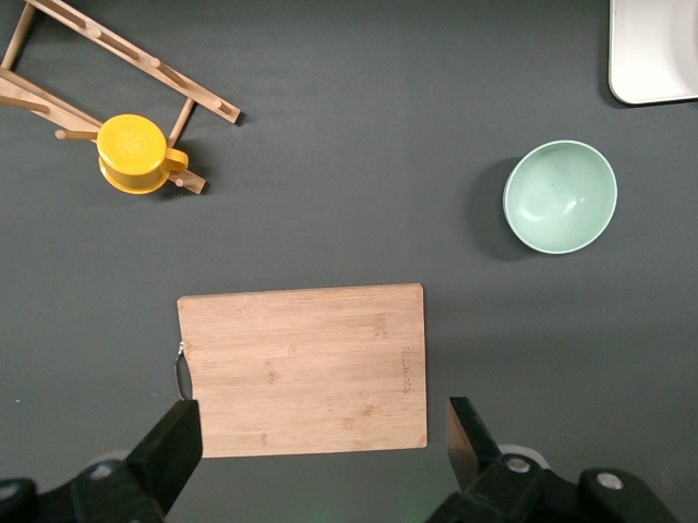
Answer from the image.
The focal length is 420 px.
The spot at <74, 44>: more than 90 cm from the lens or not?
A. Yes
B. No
B
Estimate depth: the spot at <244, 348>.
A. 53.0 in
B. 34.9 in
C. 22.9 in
C
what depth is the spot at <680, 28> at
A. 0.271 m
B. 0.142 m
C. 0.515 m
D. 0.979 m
C
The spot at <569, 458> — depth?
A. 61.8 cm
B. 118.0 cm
A
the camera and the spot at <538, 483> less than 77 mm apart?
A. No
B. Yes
A
